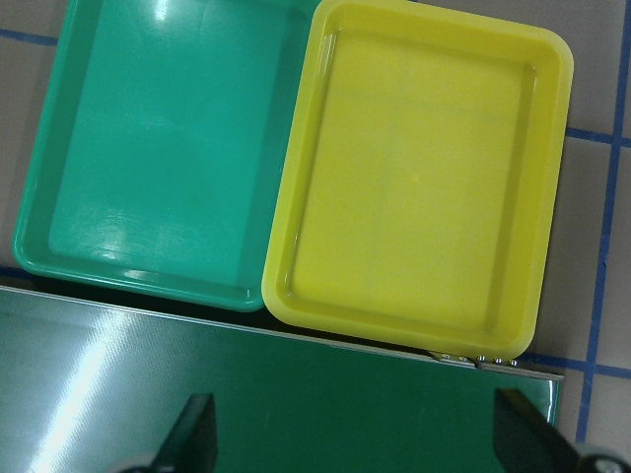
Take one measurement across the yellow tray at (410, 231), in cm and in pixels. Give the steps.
Real span ≈ 25.7 cm
Edge pixels: (288, 151), (553, 200)
Span in pixels = √((553 − 288)² + (200 − 151)²) = 269 px
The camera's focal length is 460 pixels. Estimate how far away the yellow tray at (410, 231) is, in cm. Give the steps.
Distance = focal length × real span ÷ span in pixels = 460 × 25.7 ÷ 269 = 43.9 cm
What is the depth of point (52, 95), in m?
0.44
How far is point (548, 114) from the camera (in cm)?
45.0
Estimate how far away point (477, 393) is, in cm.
38.7
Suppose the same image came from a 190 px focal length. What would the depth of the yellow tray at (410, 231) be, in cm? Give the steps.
Distance = focal length × real span ÷ span in pixels = 190 × 25.7 ÷ 269 = 18.2 cm
